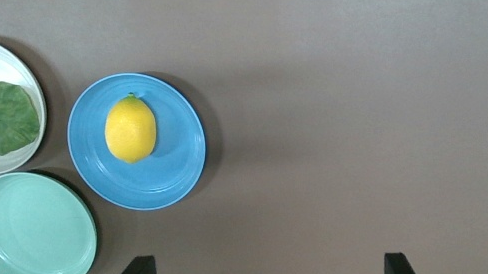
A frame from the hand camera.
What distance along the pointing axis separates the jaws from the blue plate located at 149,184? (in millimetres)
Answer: 393 mm
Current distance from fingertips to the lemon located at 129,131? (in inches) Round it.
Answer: 15 in
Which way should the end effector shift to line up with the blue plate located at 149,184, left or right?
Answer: Left
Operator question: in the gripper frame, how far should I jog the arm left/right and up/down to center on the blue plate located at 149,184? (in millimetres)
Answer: Left by 201 mm / down by 82 mm
